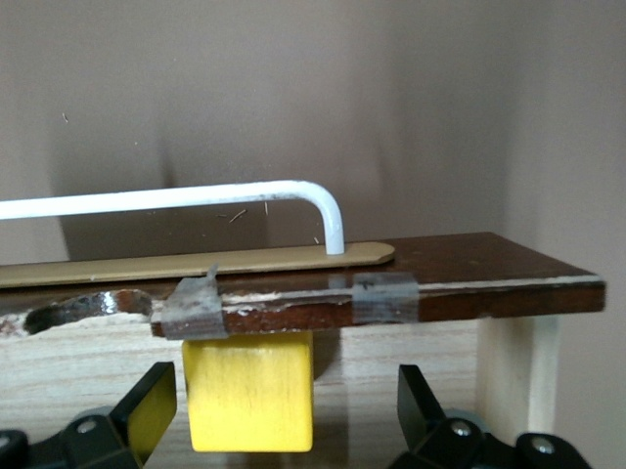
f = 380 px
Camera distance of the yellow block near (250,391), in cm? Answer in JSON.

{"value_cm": 14.7}

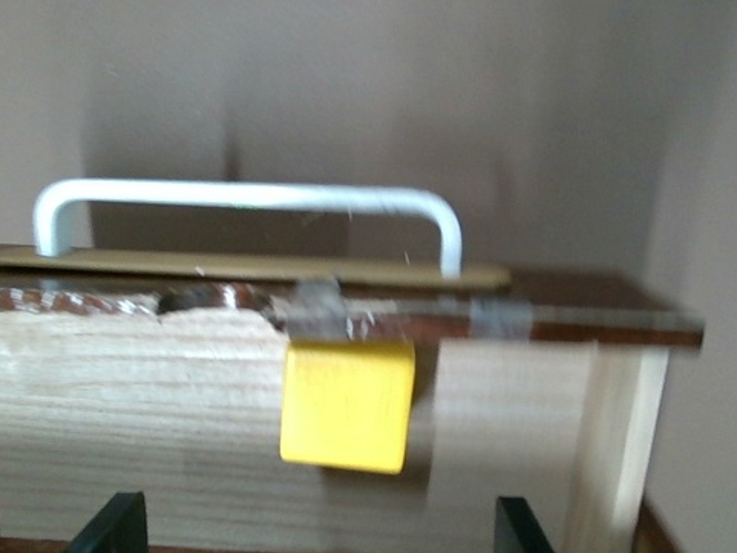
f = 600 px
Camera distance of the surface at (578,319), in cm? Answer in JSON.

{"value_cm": 19.3}

